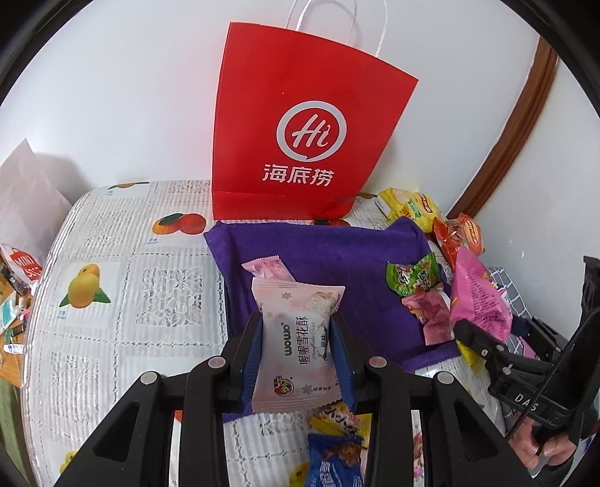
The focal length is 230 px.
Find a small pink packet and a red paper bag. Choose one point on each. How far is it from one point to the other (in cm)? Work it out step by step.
Small pink packet: at (268, 268), depth ≈ 25.6 cm
Red paper bag: at (300, 131), depth ≈ 23.6 cm
Gap across the image ≈ 16.1 cm
Depth gap = 25.6 - 23.6 = 2.0 cm
Distance = √(gap across the image² + depth gap²) = √(16.1² + 2.0²) = 16.2 cm
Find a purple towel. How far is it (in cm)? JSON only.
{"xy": [338, 255], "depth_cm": 33.0}
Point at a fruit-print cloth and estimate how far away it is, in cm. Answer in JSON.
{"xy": [113, 300], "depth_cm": 20.4}
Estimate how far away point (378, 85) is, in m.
0.195
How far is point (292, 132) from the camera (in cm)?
23.6
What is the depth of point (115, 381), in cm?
15.3
